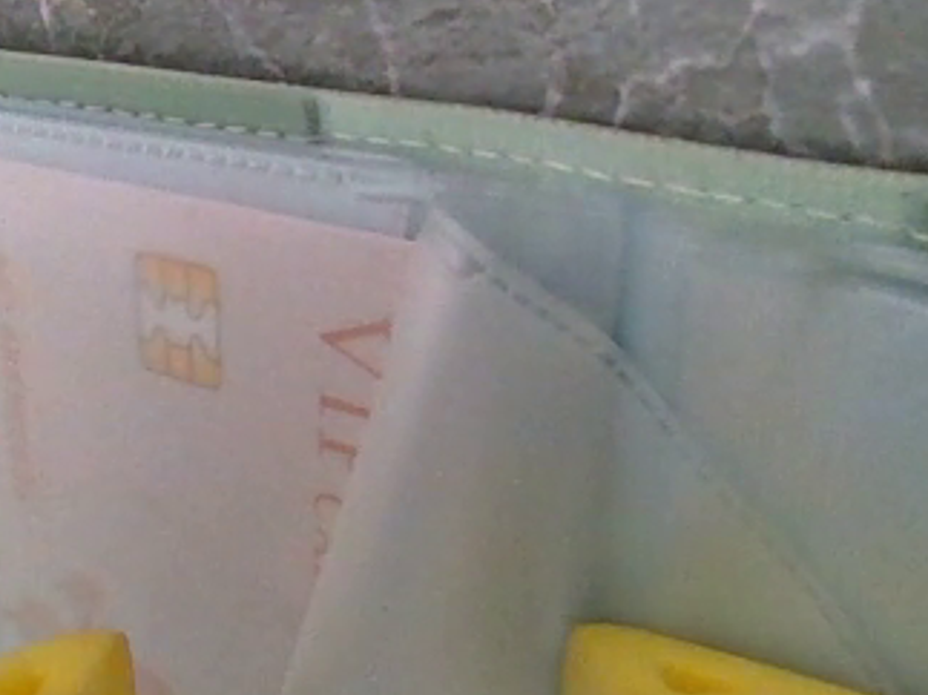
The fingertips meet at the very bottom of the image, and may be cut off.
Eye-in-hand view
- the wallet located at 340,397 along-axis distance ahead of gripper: 0.7 cm
